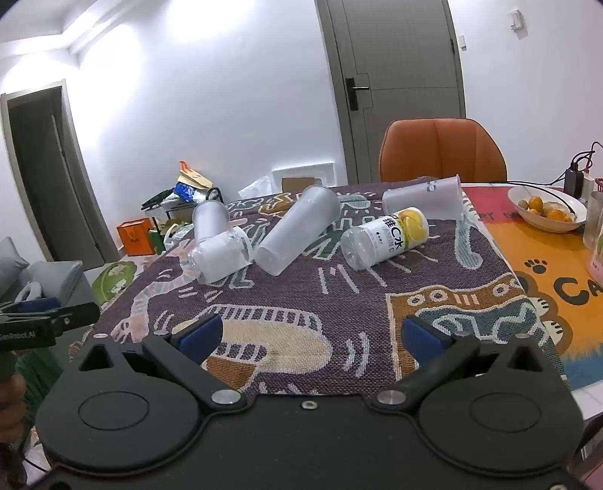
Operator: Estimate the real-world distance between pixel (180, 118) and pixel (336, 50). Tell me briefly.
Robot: distance from pixel (180, 118) to pixel (336, 50) is roughly 4.2 feet
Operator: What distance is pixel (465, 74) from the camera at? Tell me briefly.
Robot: The distance from the camera to pixel (465, 74) is 4.4 feet.
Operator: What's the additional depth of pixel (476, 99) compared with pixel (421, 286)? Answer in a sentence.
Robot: The distance from the camera to pixel (476, 99) exceeds that to pixel (421, 286) by 3.1 feet.
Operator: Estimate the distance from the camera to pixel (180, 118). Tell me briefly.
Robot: The camera depth at pixel (180, 118) is 6.2 feet.
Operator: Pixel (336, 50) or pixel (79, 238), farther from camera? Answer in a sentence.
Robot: Of pixel (336, 50) and pixel (79, 238), the one sitting further away is pixel (79, 238).
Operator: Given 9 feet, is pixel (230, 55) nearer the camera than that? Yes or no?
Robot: Yes.
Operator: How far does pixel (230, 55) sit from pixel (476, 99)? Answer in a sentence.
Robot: Pixel (230, 55) lies at a distance from pixel (476, 99) of about 5.5 feet.
